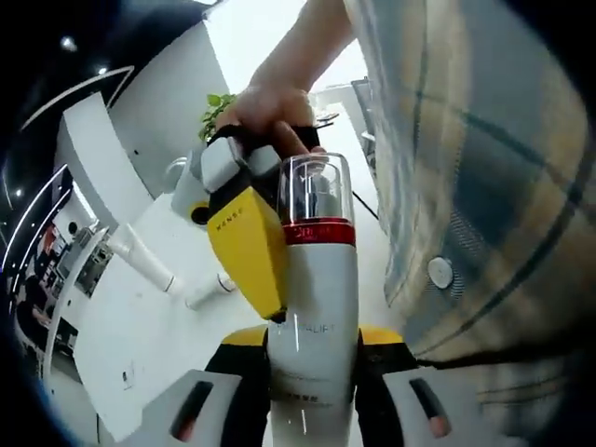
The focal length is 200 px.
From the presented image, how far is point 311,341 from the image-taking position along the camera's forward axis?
2.79 inches

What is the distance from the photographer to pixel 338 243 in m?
0.083

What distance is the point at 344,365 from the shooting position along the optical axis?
7.2 cm

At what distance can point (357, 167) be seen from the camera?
1.595 ft

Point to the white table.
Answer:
(140,326)

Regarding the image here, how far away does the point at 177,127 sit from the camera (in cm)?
204.4

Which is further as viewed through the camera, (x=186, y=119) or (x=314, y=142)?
(x=186, y=119)

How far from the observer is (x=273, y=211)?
82 mm

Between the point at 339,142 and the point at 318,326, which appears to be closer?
the point at 318,326

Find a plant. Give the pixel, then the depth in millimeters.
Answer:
[219, 102], 823 millimeters

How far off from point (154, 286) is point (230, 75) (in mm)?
2543

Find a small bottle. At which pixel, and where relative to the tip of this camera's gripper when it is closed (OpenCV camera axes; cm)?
[209,291], offset (-15.7, 4.0, 16.3)

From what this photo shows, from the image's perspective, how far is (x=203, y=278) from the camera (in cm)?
34.3

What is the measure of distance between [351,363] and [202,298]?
0.290 m

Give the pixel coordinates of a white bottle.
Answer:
[315,307]

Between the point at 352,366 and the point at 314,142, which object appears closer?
the point at 352,366

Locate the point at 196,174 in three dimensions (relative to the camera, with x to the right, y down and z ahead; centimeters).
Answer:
(-8.8, -4.8, 13.3)

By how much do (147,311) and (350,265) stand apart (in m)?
0.475

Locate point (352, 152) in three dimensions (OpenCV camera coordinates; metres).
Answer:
(0.141, -0.259, 0.561)

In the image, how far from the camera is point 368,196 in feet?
1.264

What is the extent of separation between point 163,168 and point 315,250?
3.565m

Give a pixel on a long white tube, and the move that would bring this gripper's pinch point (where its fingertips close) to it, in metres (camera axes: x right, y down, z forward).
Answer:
(140, 256), offset (-0.292, -0.014, 0.129)
